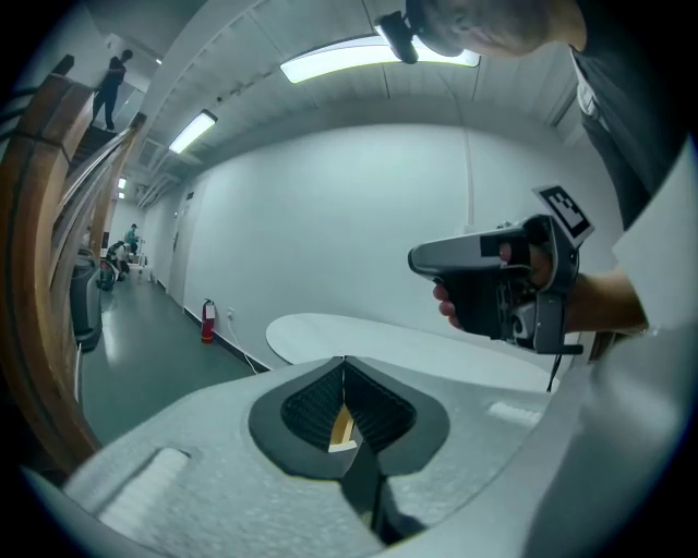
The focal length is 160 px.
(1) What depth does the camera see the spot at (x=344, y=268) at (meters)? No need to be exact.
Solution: 1.04 m
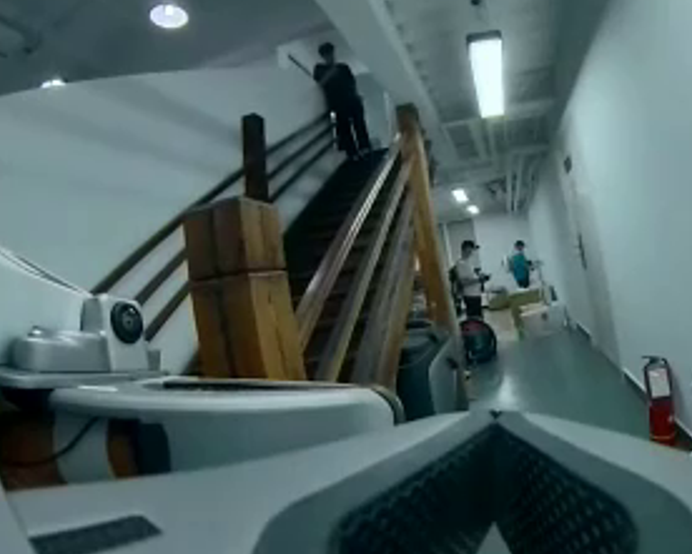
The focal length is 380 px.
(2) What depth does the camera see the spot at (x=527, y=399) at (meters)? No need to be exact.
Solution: 2.73 m
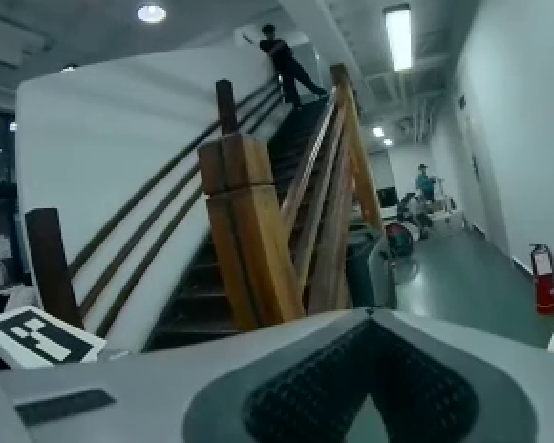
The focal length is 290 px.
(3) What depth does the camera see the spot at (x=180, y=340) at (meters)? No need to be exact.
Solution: 1.93 m
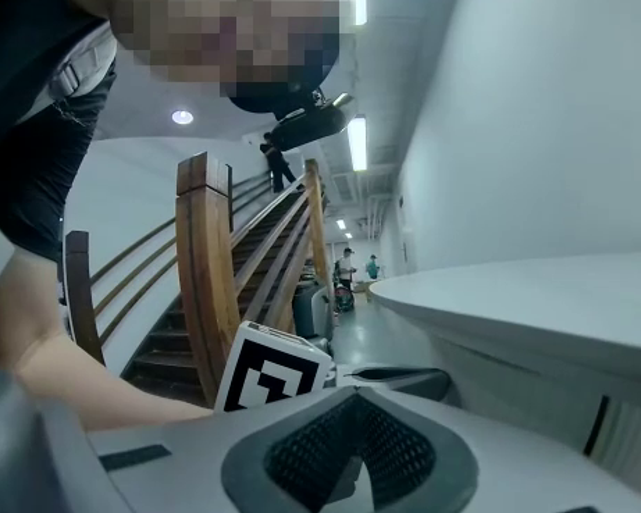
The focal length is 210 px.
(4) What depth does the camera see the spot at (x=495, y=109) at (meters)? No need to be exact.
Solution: 0.67 m
